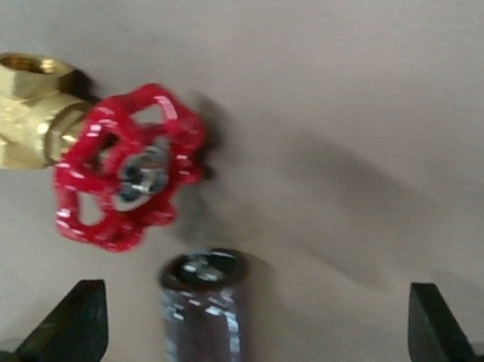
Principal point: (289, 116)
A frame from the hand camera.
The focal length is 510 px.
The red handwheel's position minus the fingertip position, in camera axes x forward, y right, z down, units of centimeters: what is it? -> -2.5, -3.4, -4.8
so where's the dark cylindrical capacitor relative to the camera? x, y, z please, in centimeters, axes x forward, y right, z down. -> 16.0, -2.5, 6.9
